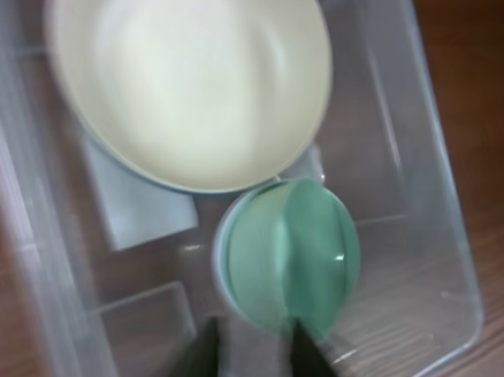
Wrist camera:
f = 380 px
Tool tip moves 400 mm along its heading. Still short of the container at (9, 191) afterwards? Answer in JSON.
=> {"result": false}
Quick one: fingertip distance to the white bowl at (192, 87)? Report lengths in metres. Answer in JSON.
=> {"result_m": 0.255}
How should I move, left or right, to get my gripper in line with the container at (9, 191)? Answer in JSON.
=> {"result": "left"}
